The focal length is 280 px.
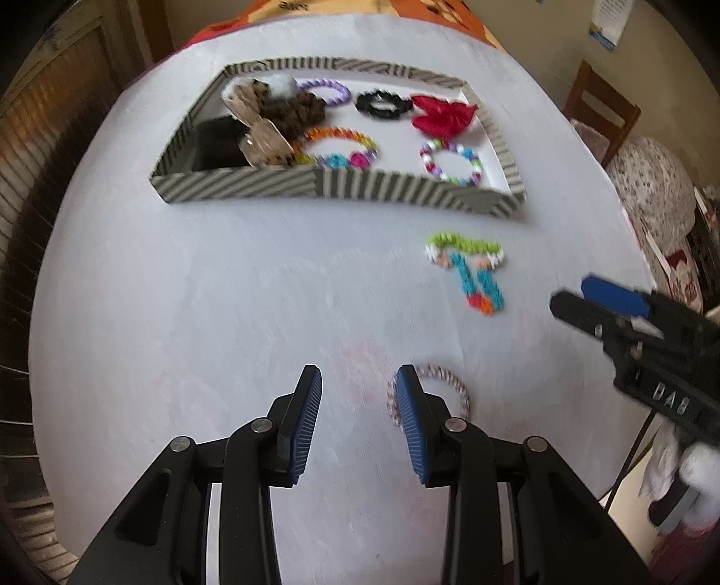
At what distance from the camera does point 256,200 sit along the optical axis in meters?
0.207

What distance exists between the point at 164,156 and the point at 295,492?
0.287 m

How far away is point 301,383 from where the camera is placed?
10.2 cm

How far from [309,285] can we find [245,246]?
2.37 inches

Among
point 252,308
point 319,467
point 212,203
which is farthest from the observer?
point 212,203

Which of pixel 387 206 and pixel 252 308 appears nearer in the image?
pixel 252 308

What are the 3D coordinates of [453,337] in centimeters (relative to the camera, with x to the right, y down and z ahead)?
(6.7, 2.6, 19.0)

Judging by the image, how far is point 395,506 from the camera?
0.148 m

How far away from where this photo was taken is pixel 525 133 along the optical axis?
30.4 centimetres

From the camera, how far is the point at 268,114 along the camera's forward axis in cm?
21.7

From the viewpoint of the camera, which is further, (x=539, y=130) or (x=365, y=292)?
(x=539, y=130)

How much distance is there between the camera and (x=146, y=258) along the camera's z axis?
18.0cm

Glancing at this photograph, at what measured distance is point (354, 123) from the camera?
25.0cm

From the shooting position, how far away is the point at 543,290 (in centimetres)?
21.5

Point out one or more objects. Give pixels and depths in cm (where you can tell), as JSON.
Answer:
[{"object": "zigzag-patterned tray", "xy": [243, 185], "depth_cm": 18.9}, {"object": "pinkish coil hair tie", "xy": [450, 387]}, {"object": "table", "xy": [180, 293], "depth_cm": 17.6}, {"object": "red bow", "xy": [443, 115], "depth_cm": 24.8}]

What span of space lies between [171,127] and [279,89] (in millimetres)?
151

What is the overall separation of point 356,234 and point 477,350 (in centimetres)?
12.6

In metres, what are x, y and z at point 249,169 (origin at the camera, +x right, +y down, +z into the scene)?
(-0.080, -0.096, 0.174)
